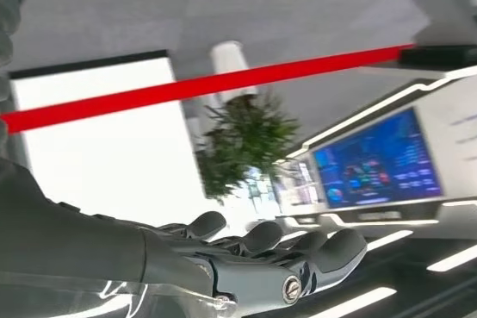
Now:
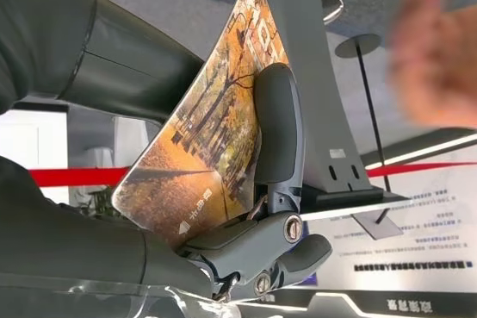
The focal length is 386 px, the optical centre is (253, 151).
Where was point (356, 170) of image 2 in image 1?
out of view
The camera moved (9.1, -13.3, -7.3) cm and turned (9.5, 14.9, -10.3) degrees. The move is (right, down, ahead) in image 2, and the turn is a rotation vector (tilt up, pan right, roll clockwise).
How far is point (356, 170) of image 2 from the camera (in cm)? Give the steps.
Match in image 1: out of view, so can't triangulate
Depth ≈ 120.9 cm
